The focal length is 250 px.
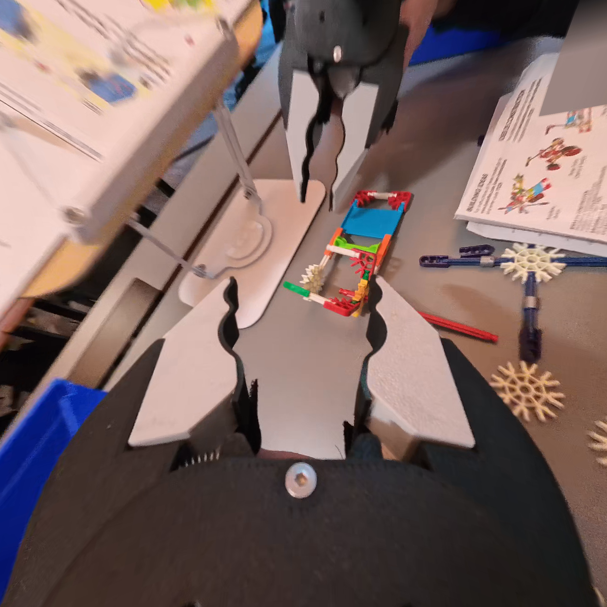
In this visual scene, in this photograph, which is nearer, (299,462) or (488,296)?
(299,462)

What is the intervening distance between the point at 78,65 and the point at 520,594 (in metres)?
0.34

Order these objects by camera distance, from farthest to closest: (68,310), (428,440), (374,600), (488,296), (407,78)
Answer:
(68,310) > (407,78) > (488,296) > (428,440) > (374,600)

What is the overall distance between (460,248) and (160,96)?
0.27 m

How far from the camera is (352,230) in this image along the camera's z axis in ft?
0.93

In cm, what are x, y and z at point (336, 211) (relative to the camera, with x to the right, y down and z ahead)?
(4.1, -11.5, 31.5)

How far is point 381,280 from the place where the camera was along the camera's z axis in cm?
12.2

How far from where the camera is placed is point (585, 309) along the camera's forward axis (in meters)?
0.18

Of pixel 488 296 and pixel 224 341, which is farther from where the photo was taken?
pixel 488 296

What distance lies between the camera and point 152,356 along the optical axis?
81 mm

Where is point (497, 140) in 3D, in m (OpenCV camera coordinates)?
(0.174, -0.147, 0.229)

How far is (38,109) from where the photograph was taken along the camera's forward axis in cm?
18.4

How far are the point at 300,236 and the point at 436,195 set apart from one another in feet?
0.51

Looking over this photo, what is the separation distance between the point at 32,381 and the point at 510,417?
7.182 ft

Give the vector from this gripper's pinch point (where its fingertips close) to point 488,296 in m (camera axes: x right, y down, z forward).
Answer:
(0.151, 0.010, 0.056)

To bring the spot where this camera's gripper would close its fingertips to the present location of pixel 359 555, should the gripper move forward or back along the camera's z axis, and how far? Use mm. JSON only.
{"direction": "back", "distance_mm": 111}

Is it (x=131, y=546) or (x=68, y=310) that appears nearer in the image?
(x=131, y=546)

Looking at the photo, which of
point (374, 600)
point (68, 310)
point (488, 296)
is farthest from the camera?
point (68, 310)

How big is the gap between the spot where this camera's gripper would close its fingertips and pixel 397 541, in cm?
12.4

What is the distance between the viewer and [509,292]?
0.20m

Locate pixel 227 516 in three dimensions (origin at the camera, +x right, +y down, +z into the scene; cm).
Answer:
(-1.3, 3.7, 4.4)

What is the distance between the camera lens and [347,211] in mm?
308

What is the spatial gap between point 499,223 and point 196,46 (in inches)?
10.70

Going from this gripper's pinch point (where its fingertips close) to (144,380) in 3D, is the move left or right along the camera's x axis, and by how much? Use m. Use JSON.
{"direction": "left", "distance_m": 0.046}

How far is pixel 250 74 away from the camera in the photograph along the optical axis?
231.3 cm

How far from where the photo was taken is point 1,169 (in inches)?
6.98

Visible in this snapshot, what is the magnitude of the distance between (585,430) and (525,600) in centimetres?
18.8
